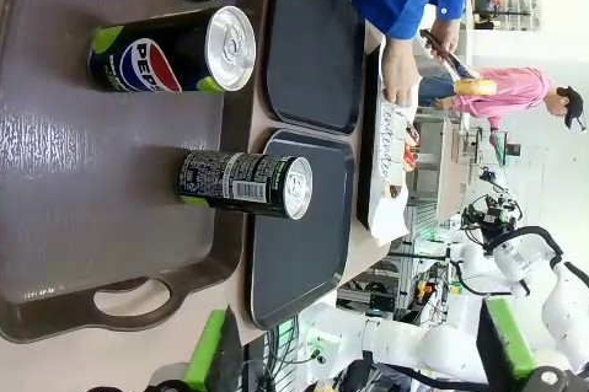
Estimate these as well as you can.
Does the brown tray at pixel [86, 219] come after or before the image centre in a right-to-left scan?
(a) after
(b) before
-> (a)
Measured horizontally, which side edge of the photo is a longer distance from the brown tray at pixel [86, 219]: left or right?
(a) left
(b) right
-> (b)
